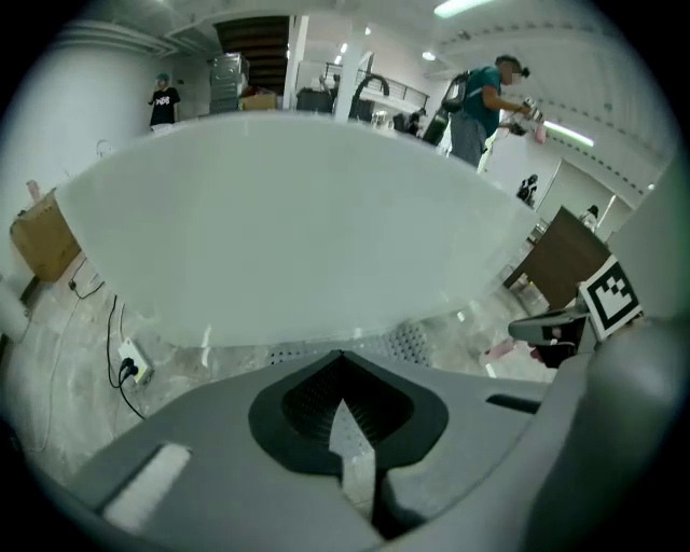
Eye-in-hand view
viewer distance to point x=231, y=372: 48.4 centimetres.
